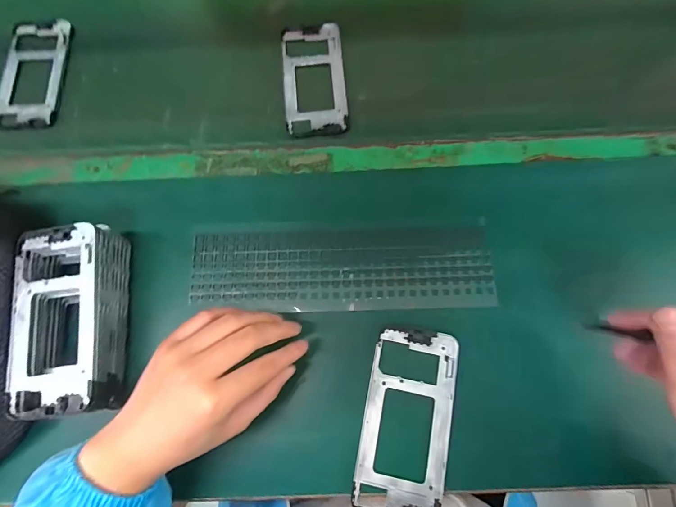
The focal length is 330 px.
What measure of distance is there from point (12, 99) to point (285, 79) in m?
0.344

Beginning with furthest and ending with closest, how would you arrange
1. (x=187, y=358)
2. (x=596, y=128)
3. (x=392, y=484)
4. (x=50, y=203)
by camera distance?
(x=596, y=128)
(x=50, y=203)
(x=392, y=484)
(x=187, y=358)

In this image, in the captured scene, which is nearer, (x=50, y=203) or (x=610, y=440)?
(x=610, y=440)

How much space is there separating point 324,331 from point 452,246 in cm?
15.8

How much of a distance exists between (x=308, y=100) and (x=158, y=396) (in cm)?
34.8

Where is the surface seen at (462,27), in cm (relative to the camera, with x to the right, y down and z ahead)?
(16.1, -29.2, 42.2)

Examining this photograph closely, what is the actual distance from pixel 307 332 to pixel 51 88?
44.1cm

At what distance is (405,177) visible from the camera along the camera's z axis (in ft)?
1.188

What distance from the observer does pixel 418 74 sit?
0.440 meters

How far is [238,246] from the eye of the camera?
1.126ft

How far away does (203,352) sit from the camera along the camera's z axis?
22.4cm

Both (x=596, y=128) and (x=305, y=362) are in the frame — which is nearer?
(x=305, y=362)

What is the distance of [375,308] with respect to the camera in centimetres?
32.3

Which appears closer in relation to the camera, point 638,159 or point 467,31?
point 638,159

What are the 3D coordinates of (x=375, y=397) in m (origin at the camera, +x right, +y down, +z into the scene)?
(0.034, 0.131, 0.298)

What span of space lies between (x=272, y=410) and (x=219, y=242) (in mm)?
175

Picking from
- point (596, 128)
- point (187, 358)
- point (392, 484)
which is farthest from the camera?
point (596, 128)

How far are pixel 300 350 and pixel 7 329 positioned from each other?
0.253 meters

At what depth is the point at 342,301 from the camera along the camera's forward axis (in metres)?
0.327

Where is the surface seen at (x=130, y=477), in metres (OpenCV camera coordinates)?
(-0.139, 0.150, 0.219)

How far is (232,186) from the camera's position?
36.0 cm

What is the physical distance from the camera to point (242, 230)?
0.348m

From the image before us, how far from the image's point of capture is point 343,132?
0.393 m
